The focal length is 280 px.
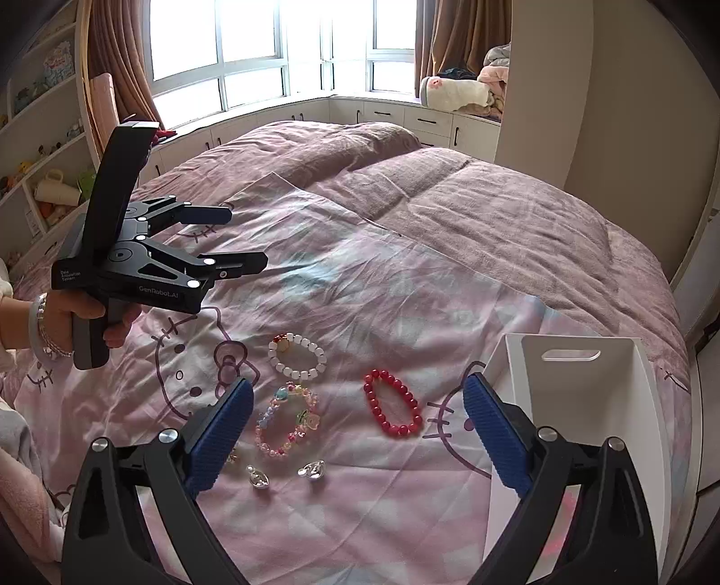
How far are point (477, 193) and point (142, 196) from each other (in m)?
1.088

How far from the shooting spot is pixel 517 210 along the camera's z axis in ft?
1.763

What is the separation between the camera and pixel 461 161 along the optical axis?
743 mm

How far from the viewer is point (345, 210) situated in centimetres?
49.0

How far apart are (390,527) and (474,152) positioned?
5.920 feet

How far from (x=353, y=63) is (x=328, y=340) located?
9.731 feet

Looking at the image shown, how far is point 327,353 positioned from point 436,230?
303 millimetres

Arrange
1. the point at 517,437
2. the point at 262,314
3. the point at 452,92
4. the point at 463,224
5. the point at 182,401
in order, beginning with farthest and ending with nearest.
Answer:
the point at 452,92, the point at 463,224, the point at 262,314, the point at 182,401, the point at 517,437

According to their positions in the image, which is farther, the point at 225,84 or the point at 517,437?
the point at 225,84

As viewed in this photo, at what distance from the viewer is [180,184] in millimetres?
724

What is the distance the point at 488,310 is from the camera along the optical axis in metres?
0.346

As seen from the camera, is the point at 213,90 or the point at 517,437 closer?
the point at 517,437

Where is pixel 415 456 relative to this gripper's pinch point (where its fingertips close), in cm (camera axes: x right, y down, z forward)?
(5.4, 12.0, 11.0)

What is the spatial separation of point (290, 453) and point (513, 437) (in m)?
0.246

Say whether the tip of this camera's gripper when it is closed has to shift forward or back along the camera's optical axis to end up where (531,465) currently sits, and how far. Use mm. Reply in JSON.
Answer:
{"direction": "back", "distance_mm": 70}

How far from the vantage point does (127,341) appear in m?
0.288

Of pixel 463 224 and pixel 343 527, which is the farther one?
pixel 463 224

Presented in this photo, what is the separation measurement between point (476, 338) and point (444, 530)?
0.225 meters

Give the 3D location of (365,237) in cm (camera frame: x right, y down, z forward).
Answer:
(1.0, -10.2, 44.8)

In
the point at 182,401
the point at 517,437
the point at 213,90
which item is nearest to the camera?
the point at 517,437

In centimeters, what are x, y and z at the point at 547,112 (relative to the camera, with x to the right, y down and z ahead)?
(83.8, -83.2, 80.0)

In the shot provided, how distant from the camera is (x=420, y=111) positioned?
1500 mm

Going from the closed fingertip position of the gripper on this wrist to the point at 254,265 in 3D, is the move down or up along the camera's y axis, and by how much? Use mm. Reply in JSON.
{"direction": "up", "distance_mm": 62}

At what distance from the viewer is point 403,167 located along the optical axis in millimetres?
648

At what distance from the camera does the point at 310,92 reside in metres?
2.127

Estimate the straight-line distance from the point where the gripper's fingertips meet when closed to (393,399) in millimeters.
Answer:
176

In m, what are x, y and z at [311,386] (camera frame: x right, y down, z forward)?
(-0.054, 0.097, 0.296)
